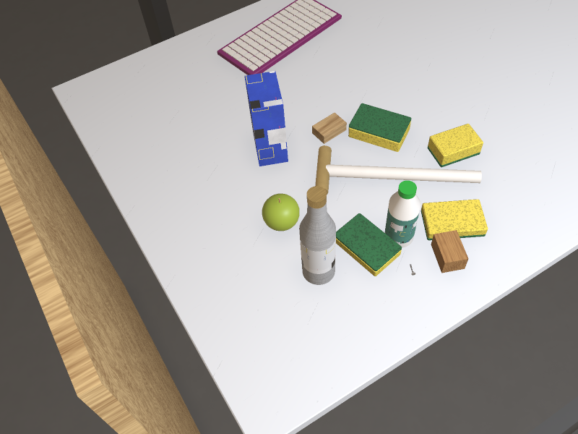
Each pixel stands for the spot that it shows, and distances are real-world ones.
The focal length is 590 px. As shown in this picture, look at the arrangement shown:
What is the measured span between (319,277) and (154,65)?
0.719 metres

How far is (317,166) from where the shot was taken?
1185 millimetres

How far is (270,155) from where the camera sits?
1.193m

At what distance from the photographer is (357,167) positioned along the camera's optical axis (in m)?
1.169

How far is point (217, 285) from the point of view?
106.3cm

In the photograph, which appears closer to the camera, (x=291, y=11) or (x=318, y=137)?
(x=318, y=137)

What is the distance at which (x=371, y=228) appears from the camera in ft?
3.560

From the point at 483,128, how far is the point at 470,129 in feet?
0.212

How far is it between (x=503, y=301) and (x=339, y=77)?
3.534 ft

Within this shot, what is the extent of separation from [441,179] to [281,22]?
60.3cm

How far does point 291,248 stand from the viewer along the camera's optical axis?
1099 millimetres

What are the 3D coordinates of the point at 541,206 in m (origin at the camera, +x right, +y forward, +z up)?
(0.484, 1.122, 0.020)

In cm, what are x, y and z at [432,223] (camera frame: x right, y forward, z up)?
(26.6, 108.4, -1.1)

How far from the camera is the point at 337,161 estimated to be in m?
1.213

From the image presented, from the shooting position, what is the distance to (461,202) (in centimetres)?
110.7

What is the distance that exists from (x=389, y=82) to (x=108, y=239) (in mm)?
1342

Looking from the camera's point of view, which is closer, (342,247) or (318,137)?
(342,247)

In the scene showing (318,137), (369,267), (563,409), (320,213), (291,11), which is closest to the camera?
(563,409)

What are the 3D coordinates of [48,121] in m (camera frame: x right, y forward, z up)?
(-1.072, 2.615, 0.424)

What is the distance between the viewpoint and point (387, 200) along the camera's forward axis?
3.774 feet

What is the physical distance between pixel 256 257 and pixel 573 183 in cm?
63.7

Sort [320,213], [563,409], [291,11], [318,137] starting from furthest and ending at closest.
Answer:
[291,11] → [318,137] → [320,213] → [563,409]

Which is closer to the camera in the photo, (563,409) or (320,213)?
(563,409)
